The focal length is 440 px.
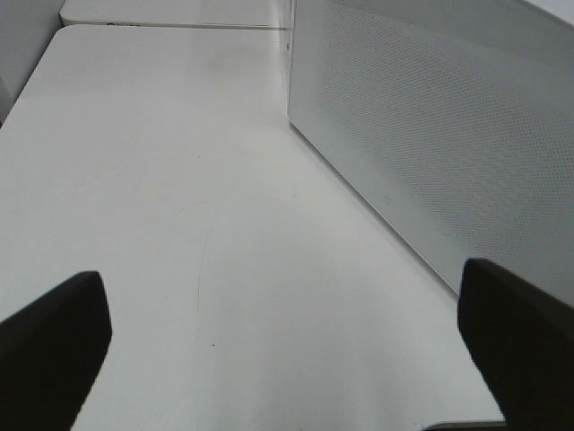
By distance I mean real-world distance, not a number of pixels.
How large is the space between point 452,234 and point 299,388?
0.579 feet

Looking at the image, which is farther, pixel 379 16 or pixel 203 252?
pixel 203 252

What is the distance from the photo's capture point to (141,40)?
666 millimetres

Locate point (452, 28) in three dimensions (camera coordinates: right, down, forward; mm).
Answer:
(112, -112, 300)

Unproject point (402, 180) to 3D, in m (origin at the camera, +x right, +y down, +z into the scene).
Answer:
(0.107, -0.014, 0.405)

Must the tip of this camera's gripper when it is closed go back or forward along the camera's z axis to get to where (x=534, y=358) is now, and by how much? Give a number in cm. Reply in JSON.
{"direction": "back", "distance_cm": 2.9}

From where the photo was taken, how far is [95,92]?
580 millimetres

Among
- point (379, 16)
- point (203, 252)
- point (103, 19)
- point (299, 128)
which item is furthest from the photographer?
point (103, 19)

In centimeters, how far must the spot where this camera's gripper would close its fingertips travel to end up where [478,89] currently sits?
24.3

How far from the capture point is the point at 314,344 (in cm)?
36.7

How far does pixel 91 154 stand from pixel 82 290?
0.438m

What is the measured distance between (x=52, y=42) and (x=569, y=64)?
2.173 feet

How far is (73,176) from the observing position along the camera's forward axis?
0.481 metres

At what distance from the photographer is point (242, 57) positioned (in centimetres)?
64.8

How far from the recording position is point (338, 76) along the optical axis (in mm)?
429

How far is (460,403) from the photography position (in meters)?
0.342

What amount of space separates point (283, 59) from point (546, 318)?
0.606 metres

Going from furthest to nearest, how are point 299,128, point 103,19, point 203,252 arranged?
point 103,19 → point 299,128 → point 203,252

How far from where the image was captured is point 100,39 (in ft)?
2.185

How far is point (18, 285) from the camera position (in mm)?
393

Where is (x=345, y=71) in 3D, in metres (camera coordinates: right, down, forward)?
(0.057, -0.117, 0.417)

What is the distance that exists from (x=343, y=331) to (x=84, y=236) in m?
0.260

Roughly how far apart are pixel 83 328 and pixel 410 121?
0.315 meters

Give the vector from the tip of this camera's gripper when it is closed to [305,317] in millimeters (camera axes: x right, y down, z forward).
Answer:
(17, 73, 263)

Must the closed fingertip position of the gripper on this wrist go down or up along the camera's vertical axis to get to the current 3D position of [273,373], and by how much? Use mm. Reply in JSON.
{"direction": "down", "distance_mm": 108}

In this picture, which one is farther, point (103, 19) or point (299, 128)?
point (103, 19)

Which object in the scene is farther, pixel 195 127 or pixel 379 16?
pixel 195 127
